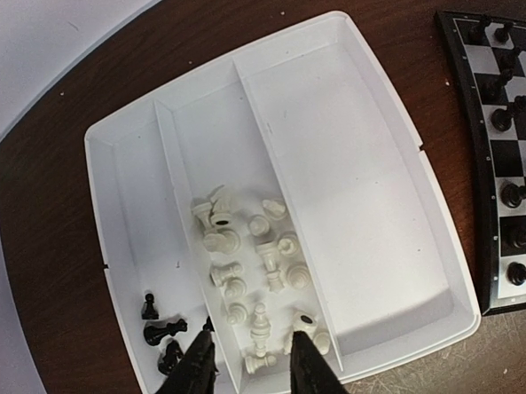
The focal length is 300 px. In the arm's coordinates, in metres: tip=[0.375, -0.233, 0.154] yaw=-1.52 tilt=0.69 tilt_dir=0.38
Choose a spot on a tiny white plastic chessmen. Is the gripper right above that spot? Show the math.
Tiny white plastic chessmen: at (264, 261)
Where the gripper would land: (298, 295)
Error right in the picture ≈ -0.026 m
Error up in the picture ≈ 0.027 m
Picture right, in the arm's axes = (cos(yaw), sin(yaw)) = (cos(-1.52), sin(-1.52)) = (0.051, -0.999)
Picture up, in the arm's axes = (-sin(yaw), cos(yaw)) = (0.999, 0.051)
Move = error right × picture right + error up × picture up = -0.026 × (0.051, -0.999) + 0.027 × (0.999, 0.051) = (0.026, 0.027) m
Goal = tip + move = (0.375, -0.233) + (0.026, 0.027) = (0.401, -0.206) m
Length of the move = √(0.026² + 0.027²) = 0.037 m
Lined up (within 0.02 m)? 0.037 ≥ 0.02, so no
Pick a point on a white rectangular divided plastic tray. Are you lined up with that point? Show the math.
White rectangular divided plastic tray: at (384, 190)
Where the gripper would land: (298, 295)
Error right in the picture ≈ 0.070 m
Error up in the picture ≈ 0.080 m
Picture right, in the arm's axes = (cos(yaw), sin(yaw)) = (cos(-1.52), sin(-1.52)) = (0.051, -0.999)
Picture up, in the arm's axes = (-sin(yaw), cos(yaw)) = (0.999, 0.051)
Move = error right × picture right + error up × picture up = 0.070 × (0.051, -0.999) + 0.080 × (0.999, 0.051) = (0.083, -0.066) m
Goal = tip + move = (0.375, -0.233) + (0.083, -0.066) = (0.458, -0.299) m
Length of the move = √(0.083² + (-0.066)²) = 0.106 m
Lined up (within 0.02 m)? 0.106 ≥ 0.02, so no
